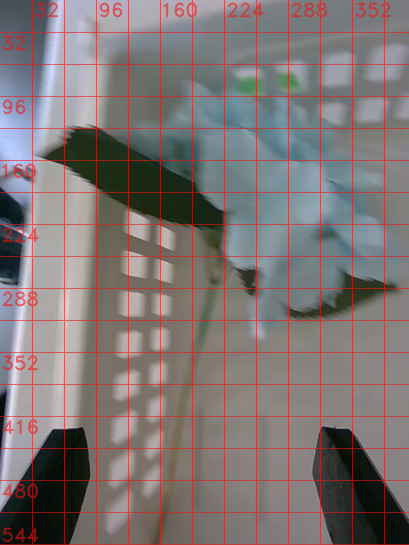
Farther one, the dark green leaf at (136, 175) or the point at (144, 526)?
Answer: Looks like the point at (144, 526).
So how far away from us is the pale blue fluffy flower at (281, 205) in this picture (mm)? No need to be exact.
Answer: Roughly 149 mm.
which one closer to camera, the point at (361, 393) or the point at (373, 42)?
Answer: The point at (373, 42) is closest.
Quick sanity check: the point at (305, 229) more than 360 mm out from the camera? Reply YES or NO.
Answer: NO
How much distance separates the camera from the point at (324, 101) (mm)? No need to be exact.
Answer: About 214 mm from the camera.
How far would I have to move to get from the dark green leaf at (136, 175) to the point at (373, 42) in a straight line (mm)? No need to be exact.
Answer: Around 142 mm.
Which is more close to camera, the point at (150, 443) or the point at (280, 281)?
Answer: The point at (280, 281) is nearer the lens.
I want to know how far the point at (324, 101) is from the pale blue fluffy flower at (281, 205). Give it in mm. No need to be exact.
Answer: I'd say 113 mm.
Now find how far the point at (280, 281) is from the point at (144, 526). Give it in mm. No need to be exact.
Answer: 200 mm or so.
